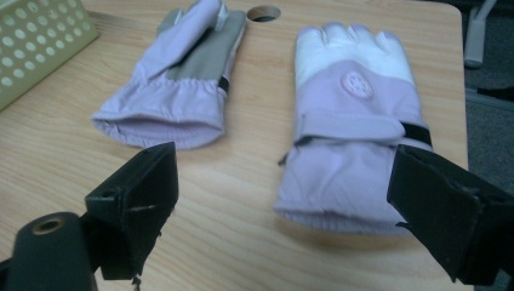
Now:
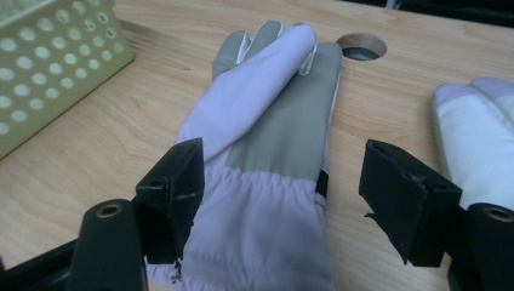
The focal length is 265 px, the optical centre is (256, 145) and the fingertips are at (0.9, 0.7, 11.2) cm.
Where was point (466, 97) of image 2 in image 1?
[310, 31]
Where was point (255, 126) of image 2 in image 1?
[184, 59]
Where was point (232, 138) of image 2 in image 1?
[167, 64]
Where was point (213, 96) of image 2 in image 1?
[156, 45]
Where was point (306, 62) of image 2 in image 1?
[219, 22]
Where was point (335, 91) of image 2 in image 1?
[237, 38]
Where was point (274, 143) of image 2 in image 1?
[194, 66]
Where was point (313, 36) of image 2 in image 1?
[218, 2]
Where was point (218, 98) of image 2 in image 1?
[159, 45]
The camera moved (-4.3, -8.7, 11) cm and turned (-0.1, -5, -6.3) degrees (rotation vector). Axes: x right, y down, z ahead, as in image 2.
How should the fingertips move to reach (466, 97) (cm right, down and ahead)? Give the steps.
Same point in image 1: (310, 31)
Lens distortion: small
With the camera's turn undone = (310, 31) rotated by (0.1, 5, 6.3) degrees = (347, 36)
Disparity in x = 347 − 466 = -119 px
Pixels from centre = 347 − 256 = 91 px
Depth = (focal length × move right − pixels from centre × move ahead) / disparity = (265 × (-4.3) − 91 × 11) / (-119) = (-1139.5 − 1001) / (-119) = -2140.5 / (-119) = 18.0 cm
Right of the camera = (x − centre x) × depth / focal length = (466 − 256) × 18.0 / 265 = 14.3 cm
Down from the camera = (y − centre y) × depth / focal length = (97 − 145) × 18.0 / 265 = -3.3 cm
From the fingertips = (right, down, depth) − fingertips = (14.3, -3.3, 18.0) − (0.9, 0.7, 11.2) = (13.4, -4.0, 6.8) cm
Is that point where the fingertips would close? no
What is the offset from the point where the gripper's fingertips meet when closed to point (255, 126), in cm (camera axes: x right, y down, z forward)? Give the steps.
Same point in image 1: (184, 59)
Lens distortion: small
With the camera's turn undone = (184, 59) rotated by (0.1, 5, 6.3) degrees = (218, 54)
Disparity in y = 54 − 126 = -72 px
Pixels from centre = 54 − 145 = -91 px
Depth = (focal length × move down − pixels from centre × move ahead) / disparity = (265 × (-8.7) − (-91) × 11) / (-72) = (-2305.5 − (-1001)) / (-72) = -1304.5 / (-72) = 18.1 cm
Right of the camera = (x − centre x) × depth / focal length = (255 − 256) × 18.1 / 265 = -0.1 cm
Down from the camera = (y − centre y) × depth / focal length = (126 − 145) × 18.1 / 265 = -1.3 cm
From the fingertips = (right, down, depth) − fingertips = (-0.1, -1.3, 18.1) − (0.9, 0.7, 11.2) = (-1.0, -2.0, 6.9) cm
Is that point where the fingertips would close? no
